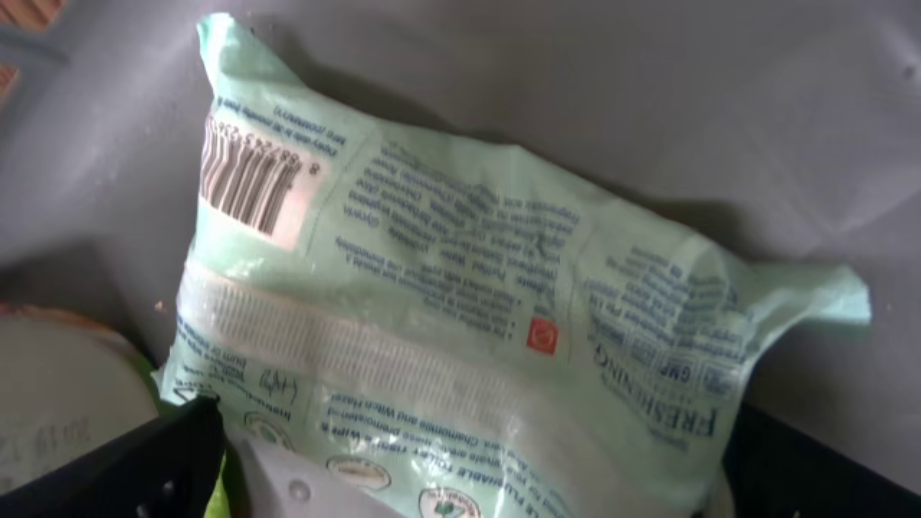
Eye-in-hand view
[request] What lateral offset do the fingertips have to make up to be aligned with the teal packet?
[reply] That's 0.1 cm right.
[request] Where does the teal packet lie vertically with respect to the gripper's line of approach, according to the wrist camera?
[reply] Go 2.6 cm up.
